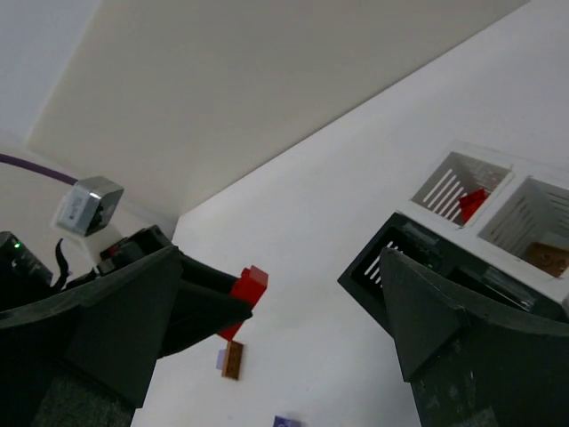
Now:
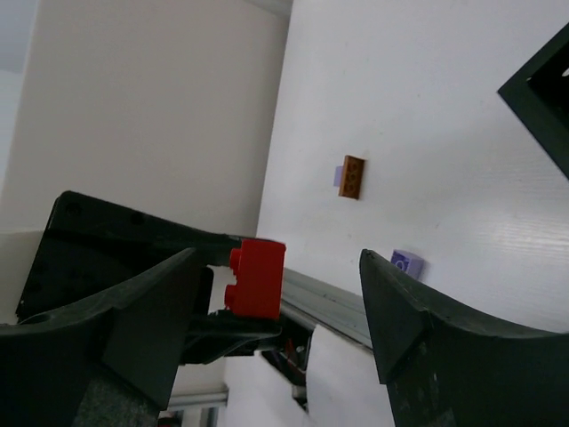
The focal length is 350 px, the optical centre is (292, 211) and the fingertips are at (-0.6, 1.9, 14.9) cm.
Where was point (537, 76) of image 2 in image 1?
[354, 274]
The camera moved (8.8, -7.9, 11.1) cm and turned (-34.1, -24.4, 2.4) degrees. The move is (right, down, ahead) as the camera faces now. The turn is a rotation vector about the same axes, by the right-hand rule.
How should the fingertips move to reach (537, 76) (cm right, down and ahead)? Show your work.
Same point in image 1: (354, 274)
Lens distortion: small
Without the rotation = (354, 274) rotated by (34.1, 24.4, -2.4) degrees = (550, 35)
Parallax in y = 35 − 76 = -41 px
Pixels from centre = 35 − 211 = -176 px
Depth = (focal length × move down − pixels from centre × move ahead) / parallax = (350 × (-7.9) − (-176) × 11.1) / (-41) = (-2765 − (-1953.6)) / (-41) = -811.4 / (-41) = 19.8 cm
Right of the camera ≈ 14.1 cm
Down from the camera ≈ -7.7 cm
Offset = (right, down, depth) − fingertips = (14.1, -7.7, 19.8) − (-0.6, 1.9, 14.9) = (14.7, -9.6, 4.9) cm
If I closed now, would that point be between the fingertips? no
